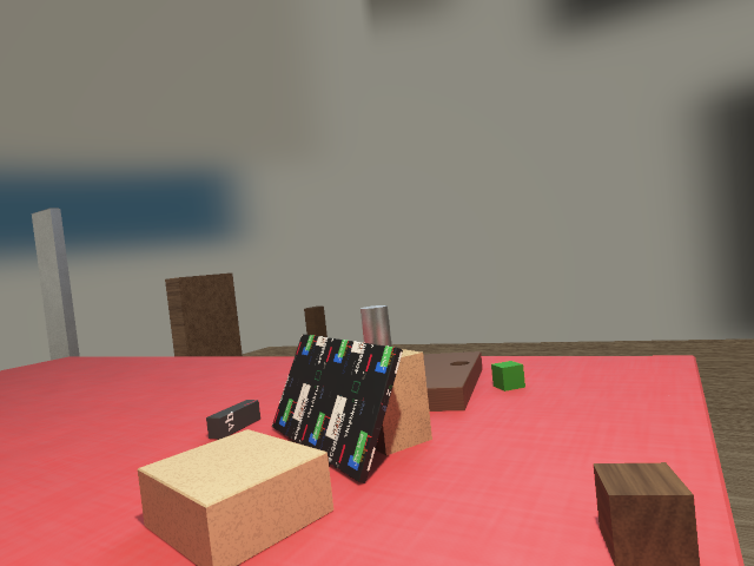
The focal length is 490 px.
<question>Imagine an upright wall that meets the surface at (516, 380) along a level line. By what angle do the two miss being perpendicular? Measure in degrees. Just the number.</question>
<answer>90</answer>
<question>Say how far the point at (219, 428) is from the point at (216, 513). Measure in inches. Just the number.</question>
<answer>7.8</answer>
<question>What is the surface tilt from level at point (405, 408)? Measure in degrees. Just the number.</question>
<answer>90</answer>
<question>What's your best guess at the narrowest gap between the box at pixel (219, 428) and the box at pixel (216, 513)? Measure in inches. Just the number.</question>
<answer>3.9</answer>
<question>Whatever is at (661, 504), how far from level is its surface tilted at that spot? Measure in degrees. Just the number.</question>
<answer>90</answer>
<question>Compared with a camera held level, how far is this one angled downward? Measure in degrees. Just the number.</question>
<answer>2</answer>
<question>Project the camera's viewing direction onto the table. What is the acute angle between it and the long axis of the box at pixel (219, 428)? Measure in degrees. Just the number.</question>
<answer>25</answer>
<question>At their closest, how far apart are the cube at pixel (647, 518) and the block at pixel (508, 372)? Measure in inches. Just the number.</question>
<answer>9.3</answer>
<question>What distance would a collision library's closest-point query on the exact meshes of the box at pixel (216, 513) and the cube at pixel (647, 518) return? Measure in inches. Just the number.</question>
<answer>5.1</answer>
